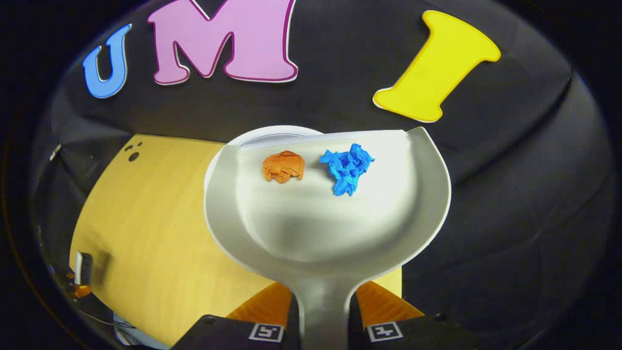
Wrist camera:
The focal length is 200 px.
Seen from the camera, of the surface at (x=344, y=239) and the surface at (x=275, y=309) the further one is the surface at (x=344, y=239).
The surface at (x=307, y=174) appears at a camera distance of 16.7 cm.
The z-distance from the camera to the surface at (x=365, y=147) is 16.6 cm.
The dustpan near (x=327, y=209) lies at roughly 15.0 cm from the camera.
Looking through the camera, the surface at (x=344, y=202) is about 15.0 cm away.
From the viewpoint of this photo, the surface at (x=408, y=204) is 13.8 cm away.
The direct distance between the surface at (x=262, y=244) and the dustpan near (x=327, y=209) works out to 6.1 cm.
